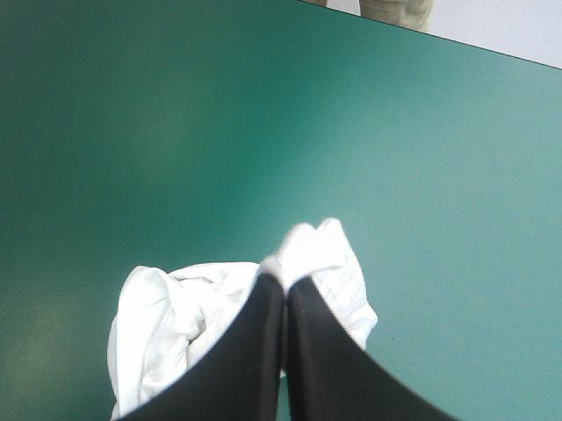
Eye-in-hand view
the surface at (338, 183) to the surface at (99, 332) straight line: 28.9 centimeters.
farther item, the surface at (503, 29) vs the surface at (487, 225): The surface at (503, 29).
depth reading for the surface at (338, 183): 48.4 centimeters.
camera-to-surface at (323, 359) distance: 7.7 centimeters.
